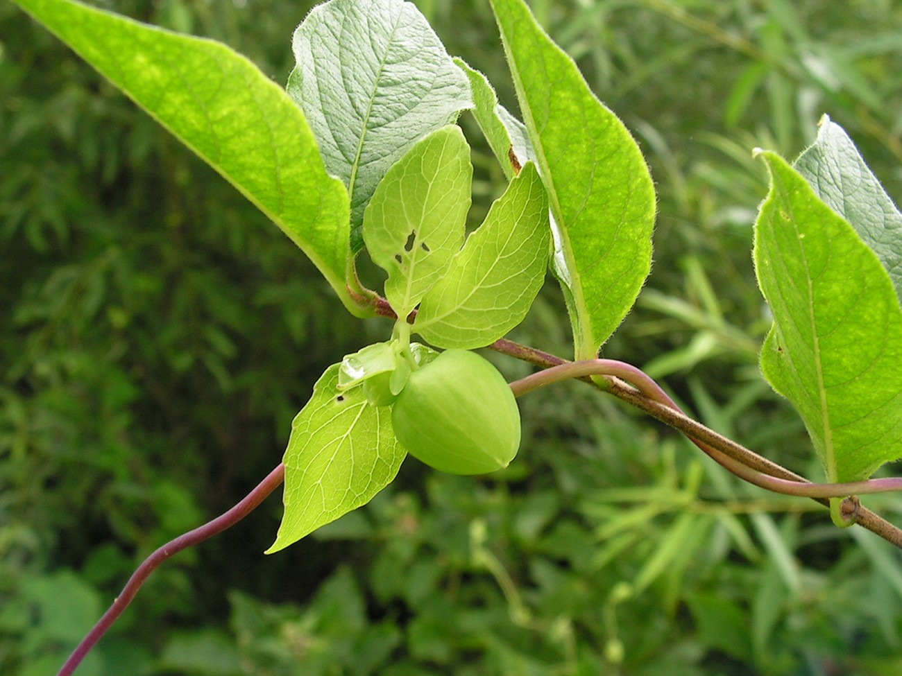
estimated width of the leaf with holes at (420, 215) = 17 millimetres
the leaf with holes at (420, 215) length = 32 millimetres
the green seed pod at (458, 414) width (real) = 22 millimetres
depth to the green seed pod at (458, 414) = 204 millimetres
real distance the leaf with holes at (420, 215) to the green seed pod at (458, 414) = 34 millimetres
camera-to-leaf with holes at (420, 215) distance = 209 millimetres
